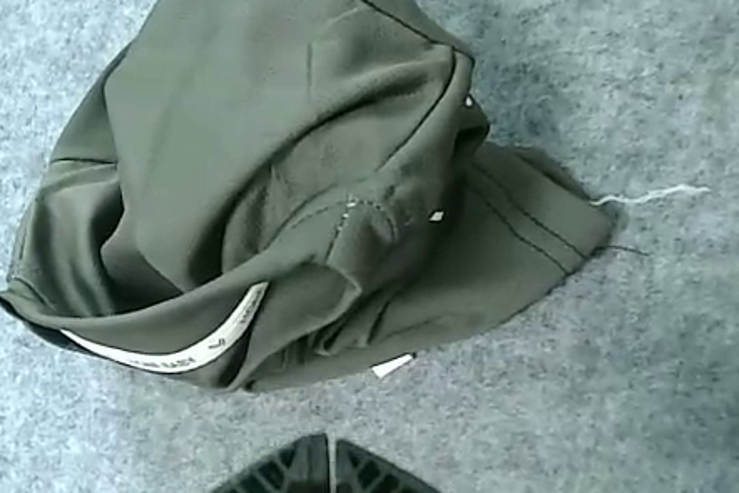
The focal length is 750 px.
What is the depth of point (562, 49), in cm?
23.8
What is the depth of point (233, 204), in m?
0.19
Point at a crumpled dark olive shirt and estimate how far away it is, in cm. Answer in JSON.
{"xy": [275, 177], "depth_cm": 18.5}
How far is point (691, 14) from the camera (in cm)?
22.4
